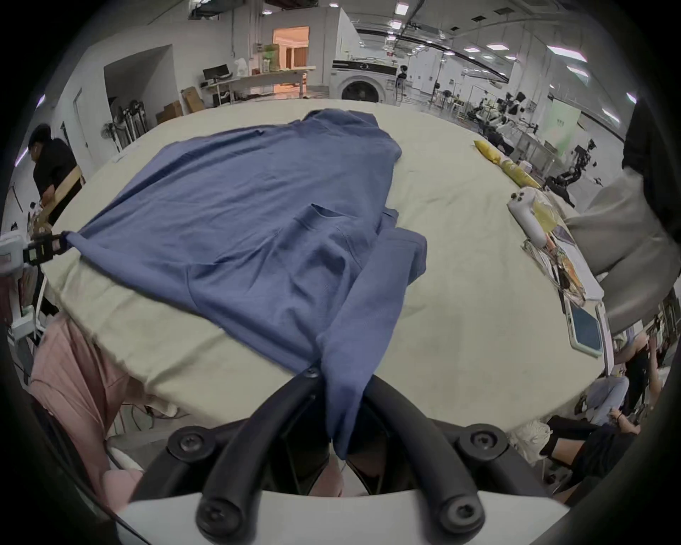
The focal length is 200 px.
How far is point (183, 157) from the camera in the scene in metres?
0.300

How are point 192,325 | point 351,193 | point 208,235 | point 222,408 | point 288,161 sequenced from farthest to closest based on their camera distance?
1. point 288,161
2. point 351,193
3. point 208,235
4. point 192,325
5. point 222,408

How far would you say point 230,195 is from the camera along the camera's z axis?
23.8cm

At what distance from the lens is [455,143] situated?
1.549 ft

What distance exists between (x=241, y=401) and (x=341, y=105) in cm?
88.9

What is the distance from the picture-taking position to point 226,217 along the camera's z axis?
8.38 inches

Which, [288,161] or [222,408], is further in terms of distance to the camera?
[288,161]

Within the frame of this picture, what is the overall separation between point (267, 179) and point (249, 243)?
125 mm

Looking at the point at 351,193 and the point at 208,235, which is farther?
the point at 351,193

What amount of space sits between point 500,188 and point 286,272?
49.2 centimetres

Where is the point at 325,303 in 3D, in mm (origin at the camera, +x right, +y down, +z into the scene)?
(-13, 24, 160)

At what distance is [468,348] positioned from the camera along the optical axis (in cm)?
14.6

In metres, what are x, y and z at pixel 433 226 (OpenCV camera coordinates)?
(0.115, -0.058, 0.228)

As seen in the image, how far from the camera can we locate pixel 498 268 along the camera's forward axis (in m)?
0.200

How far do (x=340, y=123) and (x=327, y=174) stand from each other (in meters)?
0.212

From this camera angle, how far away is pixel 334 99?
28.05 inches

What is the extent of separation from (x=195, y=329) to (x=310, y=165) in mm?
267

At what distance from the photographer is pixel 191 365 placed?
127 millimetres

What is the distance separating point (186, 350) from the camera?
133 millimetres

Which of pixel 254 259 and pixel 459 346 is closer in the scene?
pixel 459 346

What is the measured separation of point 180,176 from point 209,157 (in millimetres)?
71

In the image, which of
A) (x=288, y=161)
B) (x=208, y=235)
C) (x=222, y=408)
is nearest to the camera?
(x=222, y=408)

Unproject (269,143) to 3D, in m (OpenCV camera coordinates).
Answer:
(-0.145, -0.262, 0.338)
